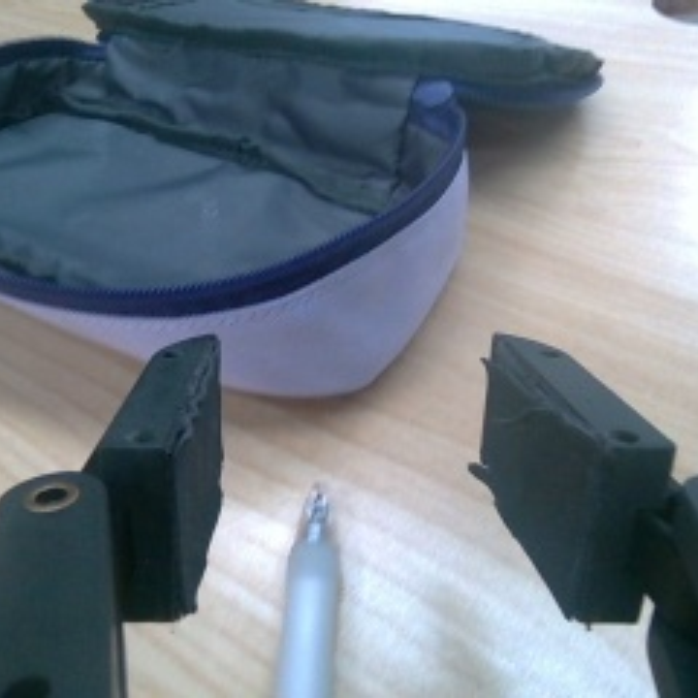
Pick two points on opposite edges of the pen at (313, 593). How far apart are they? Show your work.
Real size ≈ 1.1 cm
Edges: (287, 590), (339, 596)
Apparent size = √((339 - 287)² + (596 - 590)²) = 52 px
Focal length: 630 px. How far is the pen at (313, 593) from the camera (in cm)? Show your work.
Distance = focal length × real size / apparent size = 630 × 1.1 / 52 = 13.3 cm
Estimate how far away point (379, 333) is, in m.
0.159
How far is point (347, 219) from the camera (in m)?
0.214
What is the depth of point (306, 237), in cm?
21.0
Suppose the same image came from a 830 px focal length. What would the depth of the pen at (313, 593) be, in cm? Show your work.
Distance = focal length × real size / apparent size = 830 × 1.1 / 52 = 17.6 cm
